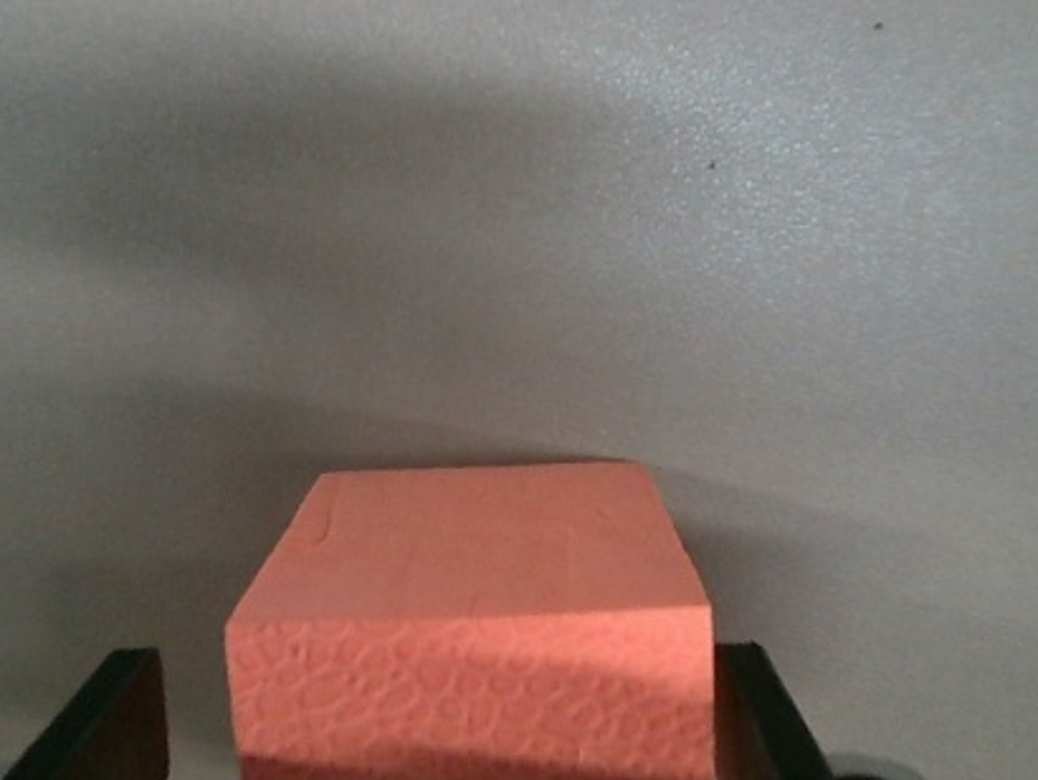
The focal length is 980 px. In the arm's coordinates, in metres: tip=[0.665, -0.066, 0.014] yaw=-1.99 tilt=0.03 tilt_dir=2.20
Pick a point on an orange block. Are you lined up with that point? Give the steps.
Orange block: pixel (474, 649)
Spot straight below the gripper: (439, 662)
Gap right in the image ≈ 0.008 m
Gap up in the image ≈ 0.024 m
Image right, in the arm's axes = (cos(yaw), sin(yaw)) = (cos(-1.99), sin(-1.99)) = (-0.407, -0.913)
Image up, in the arm's axes = (-sin(yaw), cos(yaw)) = (0.913, -0.407)
Move = gap right × image right + gap up × image up = 0.008 × (-0.407, -0.913) + 0.024 × (0.913, -0.407) = (0.019, -0.017) m
Target = tip + move = (0.665, -0.066) + (0.019, -0.017) = (0.684, -0.083) m
Length of the move = √(0.019² + (-0.017)²) = 0.025 m
Lined up (within 0.02 m)? 0.025 ≥ 0.02, so no
